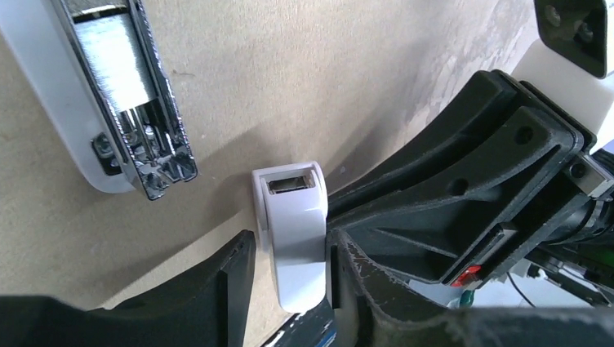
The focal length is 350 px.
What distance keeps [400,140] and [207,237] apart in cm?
16.8

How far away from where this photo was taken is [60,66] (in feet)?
0.268

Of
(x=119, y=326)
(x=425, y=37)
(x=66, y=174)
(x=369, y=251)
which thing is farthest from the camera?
(x=425, y=37)

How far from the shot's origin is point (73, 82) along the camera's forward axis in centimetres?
8.5

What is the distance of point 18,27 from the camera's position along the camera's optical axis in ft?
0.246

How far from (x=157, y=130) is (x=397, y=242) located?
0.135 metres

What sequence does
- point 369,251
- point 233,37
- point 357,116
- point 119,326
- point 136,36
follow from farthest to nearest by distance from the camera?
point 357,116
point 369,251
point 233,37
point 136,36
point 119,326

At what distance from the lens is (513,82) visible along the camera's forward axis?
0.160 m

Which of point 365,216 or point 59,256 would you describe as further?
point 365,216

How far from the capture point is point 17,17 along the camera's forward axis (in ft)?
0.243

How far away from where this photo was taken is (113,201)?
0.380 ft

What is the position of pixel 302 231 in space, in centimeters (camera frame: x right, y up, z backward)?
(-0.2, -2.3, -13.9)

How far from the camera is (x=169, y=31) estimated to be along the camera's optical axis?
4.28 inches

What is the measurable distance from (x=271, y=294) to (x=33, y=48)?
0.173 meters

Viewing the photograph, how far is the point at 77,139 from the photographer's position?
0.303 feet

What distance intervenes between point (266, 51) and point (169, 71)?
0.135 feet

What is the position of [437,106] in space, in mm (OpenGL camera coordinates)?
(111, 57, -295)

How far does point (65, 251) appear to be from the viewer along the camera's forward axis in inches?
4.35

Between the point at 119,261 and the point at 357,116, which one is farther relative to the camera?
the point at 357,116

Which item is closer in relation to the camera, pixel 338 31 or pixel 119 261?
pixel 119 261

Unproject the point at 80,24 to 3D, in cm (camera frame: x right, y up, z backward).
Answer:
(-4.4, 2.9, -6.9)

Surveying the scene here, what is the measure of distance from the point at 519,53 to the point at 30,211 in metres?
0.502

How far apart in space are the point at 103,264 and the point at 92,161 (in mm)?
45
